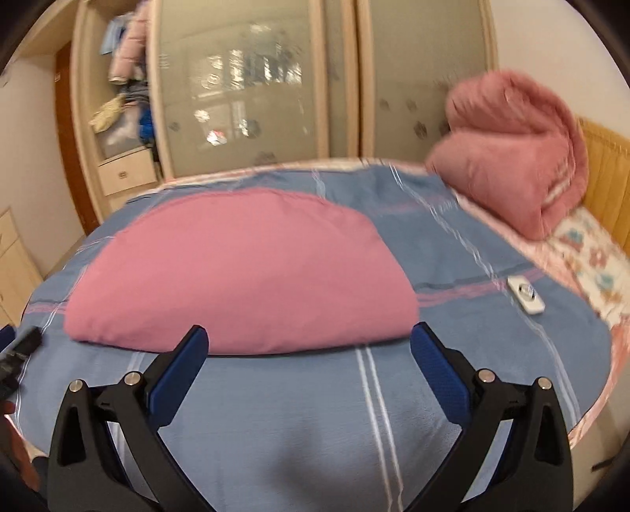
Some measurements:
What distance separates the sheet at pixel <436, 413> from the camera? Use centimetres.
20.0
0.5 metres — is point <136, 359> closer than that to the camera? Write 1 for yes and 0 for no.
1
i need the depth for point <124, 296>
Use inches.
10.4
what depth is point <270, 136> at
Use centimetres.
100.4
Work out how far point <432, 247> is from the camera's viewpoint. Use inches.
18.2
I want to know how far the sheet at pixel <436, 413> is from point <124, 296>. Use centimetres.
42.5
